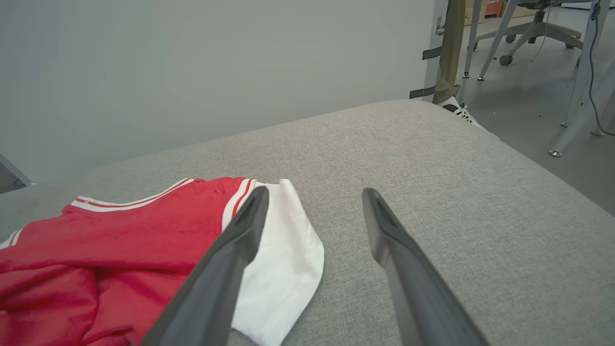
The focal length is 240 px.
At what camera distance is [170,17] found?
18.00 inches

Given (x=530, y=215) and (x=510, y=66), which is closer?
(x=530, y=215)

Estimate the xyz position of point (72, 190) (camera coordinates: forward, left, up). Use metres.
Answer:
(0.347, 0.360, -0.028)

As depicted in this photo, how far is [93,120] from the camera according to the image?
0.561 m

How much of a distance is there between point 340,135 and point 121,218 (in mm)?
289

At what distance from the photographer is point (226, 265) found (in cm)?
6.8

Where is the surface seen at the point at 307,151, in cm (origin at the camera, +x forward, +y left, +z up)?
(32.7, -0.1, 2.9)

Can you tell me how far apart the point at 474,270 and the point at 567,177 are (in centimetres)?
86.9

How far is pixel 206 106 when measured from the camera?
1.900ft

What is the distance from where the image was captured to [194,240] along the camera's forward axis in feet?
0.688

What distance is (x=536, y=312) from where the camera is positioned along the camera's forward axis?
0.143m

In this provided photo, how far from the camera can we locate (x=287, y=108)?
601mm

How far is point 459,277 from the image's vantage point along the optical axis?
17.0 cm

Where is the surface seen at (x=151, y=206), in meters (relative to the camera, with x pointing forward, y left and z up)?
(0.262, 0.174, -0.038)

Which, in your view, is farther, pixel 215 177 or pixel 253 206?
pixel 215 177

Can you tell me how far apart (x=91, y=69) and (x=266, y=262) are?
0.611 meters

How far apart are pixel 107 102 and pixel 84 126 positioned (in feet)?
0.326

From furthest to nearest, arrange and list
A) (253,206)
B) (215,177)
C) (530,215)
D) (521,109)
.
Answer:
(521,109) > (215,177) > (530,215) > (253,206)

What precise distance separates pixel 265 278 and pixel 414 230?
13.1 cm

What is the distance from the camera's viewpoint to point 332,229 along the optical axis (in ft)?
0.707

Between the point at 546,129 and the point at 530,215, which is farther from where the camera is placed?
the point at 546,129

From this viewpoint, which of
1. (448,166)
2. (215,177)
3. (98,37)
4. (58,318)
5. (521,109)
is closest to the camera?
(58,318)

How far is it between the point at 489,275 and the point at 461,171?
0.408ft
